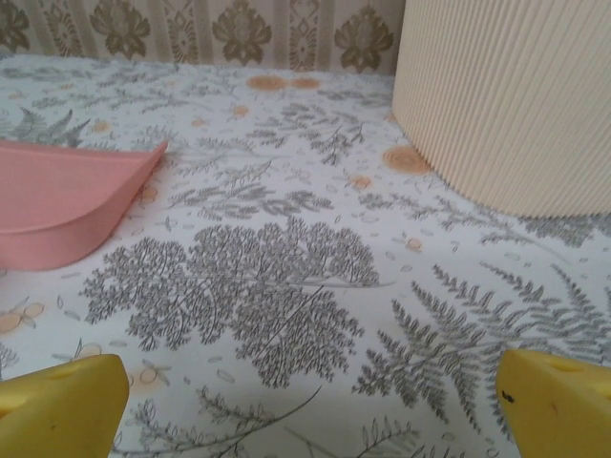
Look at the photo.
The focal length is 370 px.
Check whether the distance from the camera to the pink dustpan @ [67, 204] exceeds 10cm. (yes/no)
yes
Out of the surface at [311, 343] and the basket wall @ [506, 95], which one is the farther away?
the basket wall @ [506, 95]
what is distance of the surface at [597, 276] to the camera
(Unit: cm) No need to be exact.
21cm
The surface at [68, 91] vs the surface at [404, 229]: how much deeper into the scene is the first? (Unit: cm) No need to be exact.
12cm
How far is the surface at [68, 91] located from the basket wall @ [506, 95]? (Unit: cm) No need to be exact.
38cm
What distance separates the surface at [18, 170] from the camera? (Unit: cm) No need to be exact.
26cm
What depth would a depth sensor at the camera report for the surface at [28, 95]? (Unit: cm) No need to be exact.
34cm
